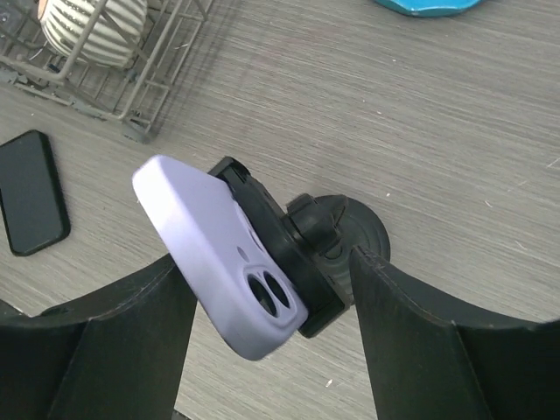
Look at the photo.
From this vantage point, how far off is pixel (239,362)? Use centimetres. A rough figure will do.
34 centimetres

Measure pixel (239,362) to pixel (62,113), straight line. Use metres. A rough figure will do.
0.38 metres

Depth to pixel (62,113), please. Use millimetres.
437 millimetres

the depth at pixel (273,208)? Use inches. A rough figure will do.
6 inches

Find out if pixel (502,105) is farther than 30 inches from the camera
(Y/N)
N

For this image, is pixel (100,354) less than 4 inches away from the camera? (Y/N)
Y

